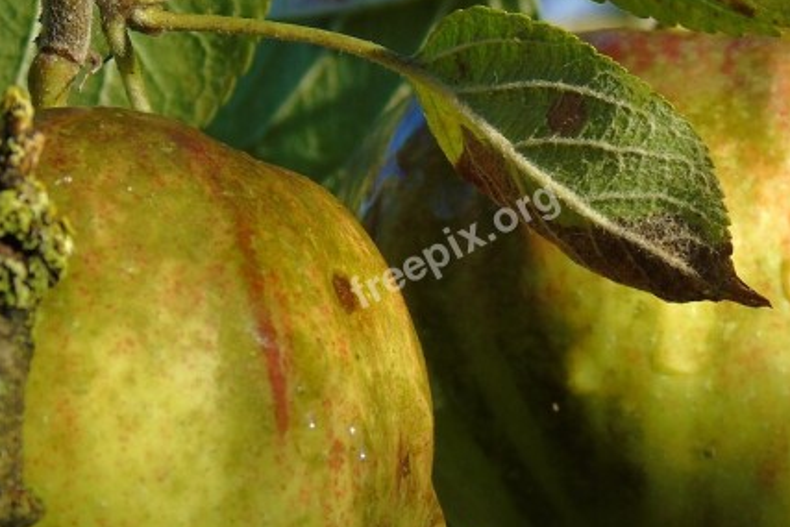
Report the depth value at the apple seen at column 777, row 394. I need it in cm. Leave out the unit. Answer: 31.0
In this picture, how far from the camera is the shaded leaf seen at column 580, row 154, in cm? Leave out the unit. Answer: 27.2
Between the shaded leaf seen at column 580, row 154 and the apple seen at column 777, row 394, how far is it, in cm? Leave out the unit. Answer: 4.9
